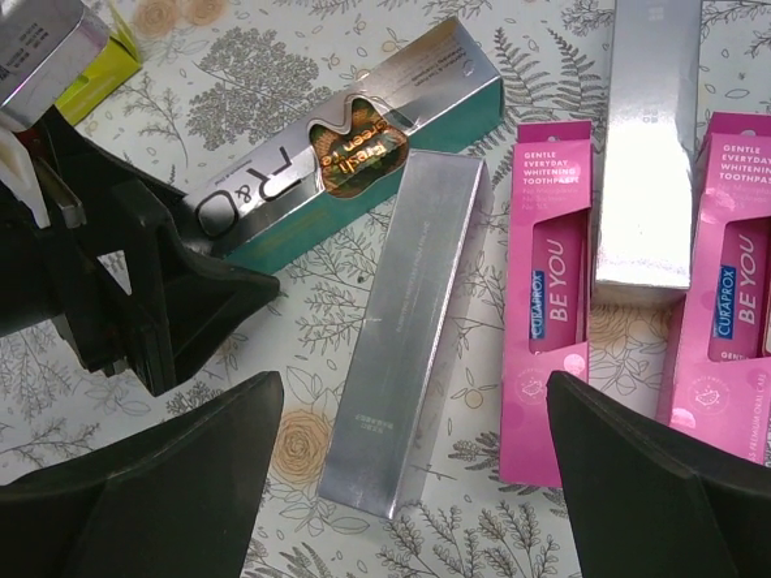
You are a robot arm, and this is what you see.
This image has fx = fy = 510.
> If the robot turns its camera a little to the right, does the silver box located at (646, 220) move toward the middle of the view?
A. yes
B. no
A.
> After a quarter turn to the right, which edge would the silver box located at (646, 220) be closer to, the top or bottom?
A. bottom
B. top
A.
